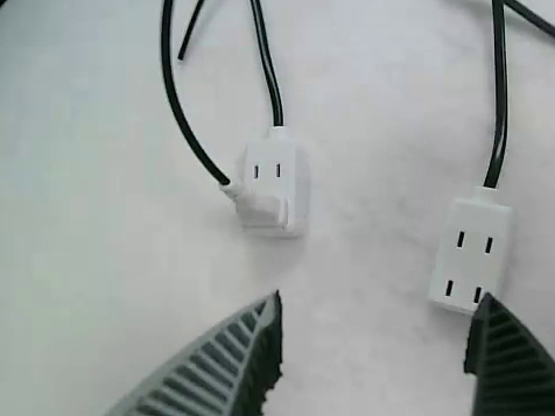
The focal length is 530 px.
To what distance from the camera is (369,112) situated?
25.4cm

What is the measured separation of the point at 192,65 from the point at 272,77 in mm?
52

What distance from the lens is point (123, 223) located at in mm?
317

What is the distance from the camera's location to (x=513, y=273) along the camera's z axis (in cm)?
22.3

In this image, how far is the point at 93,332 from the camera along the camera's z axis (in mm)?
322

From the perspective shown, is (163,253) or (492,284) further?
(163,253)

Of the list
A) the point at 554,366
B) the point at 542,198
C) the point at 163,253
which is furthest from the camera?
the point at 163,253

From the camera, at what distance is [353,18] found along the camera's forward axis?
10.16 inches

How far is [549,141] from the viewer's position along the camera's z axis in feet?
0.719

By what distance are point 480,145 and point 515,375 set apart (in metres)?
0.156

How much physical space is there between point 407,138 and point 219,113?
0.342ft

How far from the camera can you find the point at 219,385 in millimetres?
97

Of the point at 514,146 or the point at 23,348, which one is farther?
the point at 23,348

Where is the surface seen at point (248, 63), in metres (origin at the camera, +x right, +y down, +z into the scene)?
(-0.015, -0.077, 0.283)

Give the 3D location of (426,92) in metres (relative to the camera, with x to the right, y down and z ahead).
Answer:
(0.069, -0.054, 0.242)

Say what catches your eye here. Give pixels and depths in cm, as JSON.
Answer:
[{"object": "white empty outlet block", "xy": [470, 255], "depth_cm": 23.0}, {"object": "white plug", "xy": [255, 206], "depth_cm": 26.2}]

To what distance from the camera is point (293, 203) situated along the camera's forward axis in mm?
263

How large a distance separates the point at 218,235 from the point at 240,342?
17.9 centimetres
